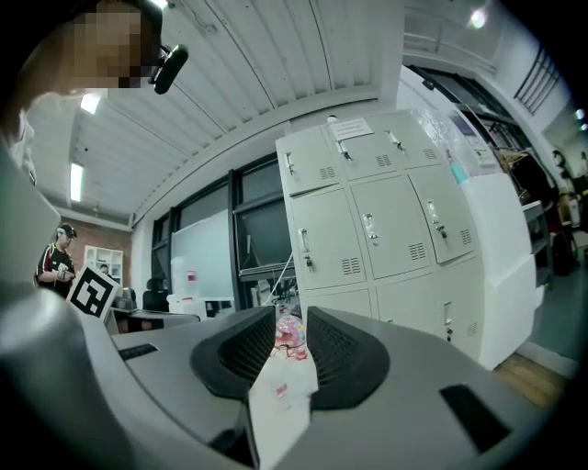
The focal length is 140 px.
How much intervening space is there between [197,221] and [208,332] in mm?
2657

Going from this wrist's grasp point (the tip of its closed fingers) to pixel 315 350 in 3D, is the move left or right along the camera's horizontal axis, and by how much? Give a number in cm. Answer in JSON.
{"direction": "right", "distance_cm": 2.7}

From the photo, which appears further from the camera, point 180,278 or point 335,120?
point 180,278

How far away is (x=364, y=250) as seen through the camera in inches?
21.08

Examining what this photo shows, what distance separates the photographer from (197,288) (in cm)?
132.5

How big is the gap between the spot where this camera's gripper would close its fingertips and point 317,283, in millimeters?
505

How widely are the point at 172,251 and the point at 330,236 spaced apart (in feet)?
9.86

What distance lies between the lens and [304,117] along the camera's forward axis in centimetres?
137.1

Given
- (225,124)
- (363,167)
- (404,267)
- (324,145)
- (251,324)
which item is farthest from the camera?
(225,124)

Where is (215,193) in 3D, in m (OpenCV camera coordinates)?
(-1.262, -0.754, 2.113)

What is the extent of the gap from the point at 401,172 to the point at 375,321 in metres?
0.76

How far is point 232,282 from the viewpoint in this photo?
1521mm

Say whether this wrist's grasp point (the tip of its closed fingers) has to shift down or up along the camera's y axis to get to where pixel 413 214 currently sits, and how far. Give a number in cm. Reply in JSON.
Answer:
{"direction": "up", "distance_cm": 15.6}

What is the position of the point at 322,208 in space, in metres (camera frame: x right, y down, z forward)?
(0.151, -0.135, 0.624)

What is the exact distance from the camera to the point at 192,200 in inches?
90.77

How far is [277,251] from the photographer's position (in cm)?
155.1

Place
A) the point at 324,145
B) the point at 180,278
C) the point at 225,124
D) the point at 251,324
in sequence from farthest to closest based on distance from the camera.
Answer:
the point at 225,124 > the point at 180,278 > the point at 324,145 > the point at 251,324

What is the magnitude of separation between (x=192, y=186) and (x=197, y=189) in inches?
4.00

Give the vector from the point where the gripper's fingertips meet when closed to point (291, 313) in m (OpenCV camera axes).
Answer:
(0.023, 0.807, 1.351)

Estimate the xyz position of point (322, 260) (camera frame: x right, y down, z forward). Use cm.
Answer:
(13.7, 9.7, 58.7)

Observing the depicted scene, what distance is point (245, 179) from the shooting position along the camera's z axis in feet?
6.42

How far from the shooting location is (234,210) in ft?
5.62

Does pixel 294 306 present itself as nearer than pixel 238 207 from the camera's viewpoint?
Yes

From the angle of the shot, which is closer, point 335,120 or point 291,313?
point 335,120

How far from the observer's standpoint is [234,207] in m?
1.75

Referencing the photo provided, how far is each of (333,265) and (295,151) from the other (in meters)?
0.67

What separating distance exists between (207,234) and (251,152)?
1360mm
